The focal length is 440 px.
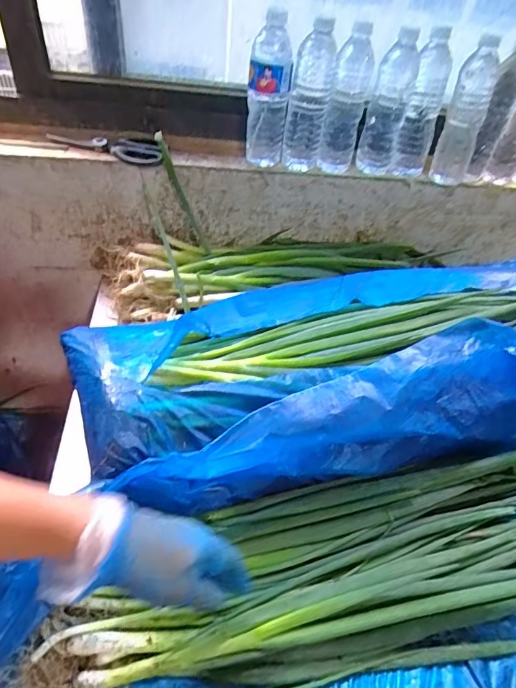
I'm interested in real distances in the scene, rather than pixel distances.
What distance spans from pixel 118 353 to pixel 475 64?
2.336 ft

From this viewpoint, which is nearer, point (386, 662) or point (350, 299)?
point (386, 662)

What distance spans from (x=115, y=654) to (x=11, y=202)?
2.319ft

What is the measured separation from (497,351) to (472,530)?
0.216m

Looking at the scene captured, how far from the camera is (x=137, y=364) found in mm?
493

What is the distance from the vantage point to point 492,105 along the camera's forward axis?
2.375ft

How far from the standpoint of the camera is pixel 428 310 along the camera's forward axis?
1.824ft

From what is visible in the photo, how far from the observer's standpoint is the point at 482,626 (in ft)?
1.585

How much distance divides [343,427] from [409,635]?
232 millimetres

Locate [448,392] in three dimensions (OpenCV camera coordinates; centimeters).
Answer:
(21.7, 5.5, 49.7)

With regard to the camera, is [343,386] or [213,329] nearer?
[343,386]

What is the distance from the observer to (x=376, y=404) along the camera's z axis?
0.466m

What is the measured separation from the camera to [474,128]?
742mm

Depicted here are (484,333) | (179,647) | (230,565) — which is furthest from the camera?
(484,333)

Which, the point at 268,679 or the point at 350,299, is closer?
the point at 268,679

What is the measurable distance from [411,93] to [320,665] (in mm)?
815

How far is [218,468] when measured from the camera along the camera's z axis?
0.427 metres

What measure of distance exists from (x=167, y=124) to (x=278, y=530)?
69.3 centimetres

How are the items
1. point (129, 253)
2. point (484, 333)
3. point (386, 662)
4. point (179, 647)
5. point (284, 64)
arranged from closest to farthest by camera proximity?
point (179, 647), point (386, 662), point (484, 333), point (284, 64), point (129, 253)

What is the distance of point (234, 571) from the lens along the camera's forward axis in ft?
1.203

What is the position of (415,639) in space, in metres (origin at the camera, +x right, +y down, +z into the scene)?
(0.166, 0.312, 0.461)

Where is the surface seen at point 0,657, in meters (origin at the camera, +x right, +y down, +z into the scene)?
(-0.215, 0.262, 0.365)

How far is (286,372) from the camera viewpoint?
19.12 inches
